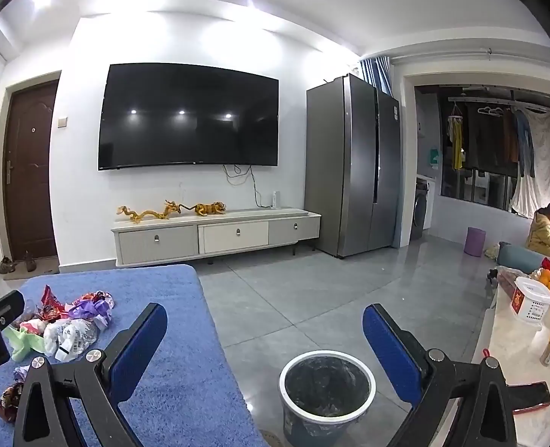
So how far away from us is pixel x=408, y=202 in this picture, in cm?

The estimated depth of pixel x=408, y=202 from the camera is 246.4 cm.

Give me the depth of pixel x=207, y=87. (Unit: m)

The camera sees pixel x=207, y=87 at a depth of 1.610 m.

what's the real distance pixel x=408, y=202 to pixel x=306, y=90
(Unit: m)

The direct distance between pixel x=408, y=202 and pixel x=306, y=90 works out to 1.727 m.

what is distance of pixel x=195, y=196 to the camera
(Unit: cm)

The depth of pixel x=195, y=196 is 181.6 cm.

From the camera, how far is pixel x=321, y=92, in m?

From the viewpoint of this photo, pixel x=321, y=92 is 2.032 m away.

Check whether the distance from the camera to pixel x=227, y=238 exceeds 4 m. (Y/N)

N

